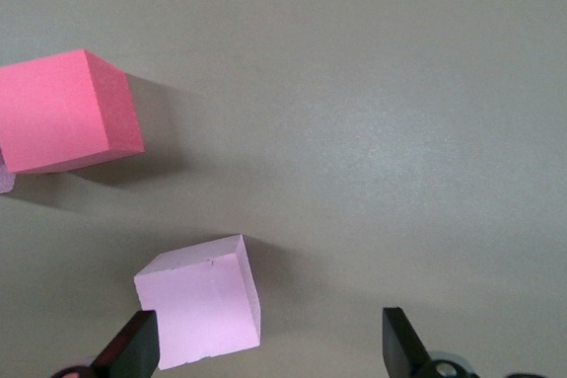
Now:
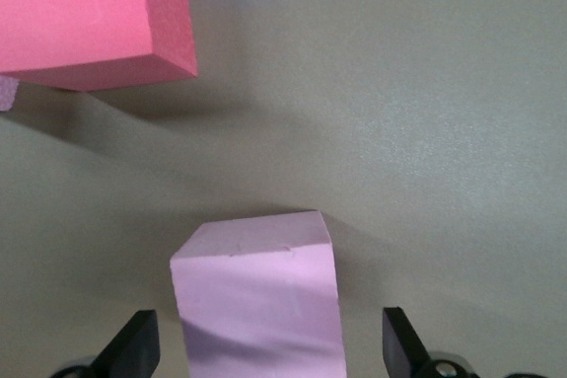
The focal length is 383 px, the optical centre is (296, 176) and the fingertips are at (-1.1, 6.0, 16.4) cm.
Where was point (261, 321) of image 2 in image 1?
[197, 310]
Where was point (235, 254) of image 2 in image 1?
[175, 267]
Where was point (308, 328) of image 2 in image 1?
[227, 310]
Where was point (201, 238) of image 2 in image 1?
[156, 262]
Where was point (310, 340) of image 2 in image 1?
[230, 319]
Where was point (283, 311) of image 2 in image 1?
[210, 301]
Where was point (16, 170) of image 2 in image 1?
[18, 233]
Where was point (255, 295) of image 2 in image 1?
[191, 293]
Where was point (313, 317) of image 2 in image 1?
[230, 302]
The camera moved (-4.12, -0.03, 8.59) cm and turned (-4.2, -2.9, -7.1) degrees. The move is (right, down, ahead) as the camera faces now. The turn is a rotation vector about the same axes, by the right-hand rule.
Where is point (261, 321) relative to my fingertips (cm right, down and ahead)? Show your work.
In image 1: (197, 310)
Lens distortion: small
With the camera's turn undone = (197, 310) rotated by (4.2, 2.9, 7.1) degrees = (206, 266)
Disparity in x = 206 − 261 = -55 px
Pixels from centre = 206 − 296 = -90 px
Depth = (focal length × move right − pixels from centre × move ahead) / disparity = (383 × (-4.12) − (-90) × 8.59) / (-55) = (-1577.96 − (-773.1)) / (-55) = -804.86 / (-55) = 14.6 cm
Right of the camera = (x − centre x) × depth / focal length = (261 − 296) × 14.6 / 383 = -1.3 cm
Down from the camera = (y − centre y) × depth / focal length = (321 − 176) × 14.6 / 383 = 5.5 cm
Offset = (right, down, depth) − fingertips = (-1.3, 5.5, 14.6) − (-1.1, 6.0, 16.4) = (-0.2, -0.5, -1.8) cm
Between the fingers? yes
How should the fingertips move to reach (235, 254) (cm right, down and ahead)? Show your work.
In image 1: (175, 267)
Lens distortion: small
With the camera's turn undone = (175, 267) rotated by (4.2, 2.9, 7.1) degrees = (189, 223)
Disparity in x = 189 − 235 = -46 px
Pixels from centre = 189 − 296 = -107 px
Depth = (focal length × move right − pixels from centre × move ahead) / disparity = (383 × (-4.12) − (-107) × 8.59) / (-46) = (-1577.96 − (-919.13)) / (-46) = -658.83 / (-46) = 14.3 cm
Right of the camera = (x − centre x) × depth / focal length = (235 − 296) × 14.3 / 383 = -2.3 cm
Down from the camera = (y − centre y) × depth / focal length = (254 − 176) × 14.3 / 383 = 2.9 cm
Offset = (right, down, depth) − fingertips = (-2.3, 2.9, 14.3) − (-1.1, 6.0, 16.4) = (-1.2, -3.1, -2.1) cm
Between the fingers? no
